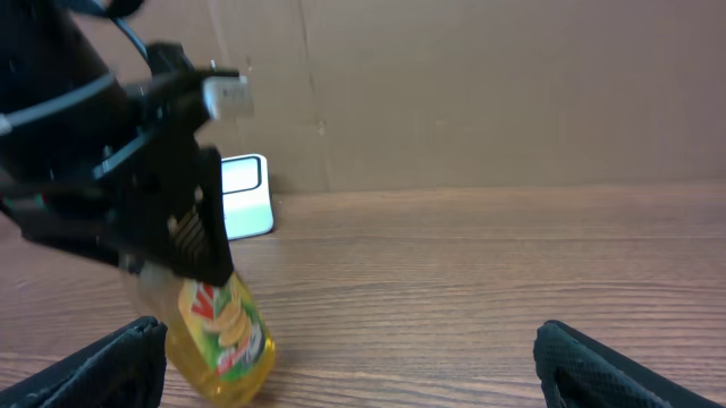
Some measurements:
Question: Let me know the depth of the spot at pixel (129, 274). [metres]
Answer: 0.195 m.

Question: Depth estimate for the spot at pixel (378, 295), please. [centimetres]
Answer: 39.2 cm.

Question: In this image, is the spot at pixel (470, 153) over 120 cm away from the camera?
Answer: No.

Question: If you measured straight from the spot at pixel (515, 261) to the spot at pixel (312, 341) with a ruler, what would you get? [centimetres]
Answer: 24.5 cm.

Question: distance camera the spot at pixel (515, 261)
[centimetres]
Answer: 42.1 cm.

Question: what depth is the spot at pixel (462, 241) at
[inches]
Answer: 18.4 in.

